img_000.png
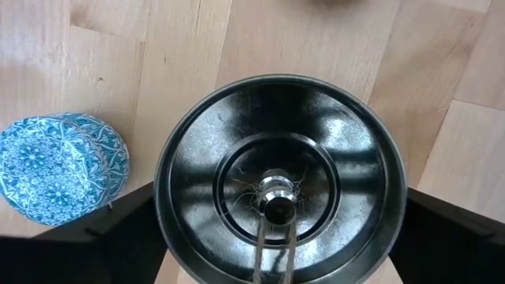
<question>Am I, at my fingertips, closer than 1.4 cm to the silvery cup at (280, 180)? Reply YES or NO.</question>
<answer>NO</answer>
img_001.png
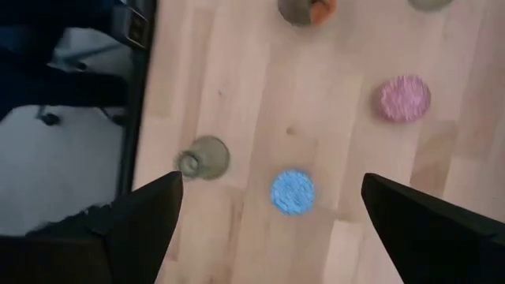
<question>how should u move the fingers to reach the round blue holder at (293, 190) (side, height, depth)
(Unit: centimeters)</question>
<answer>right by 4.8 / down by 13.2 / forward by 21.1</answer>
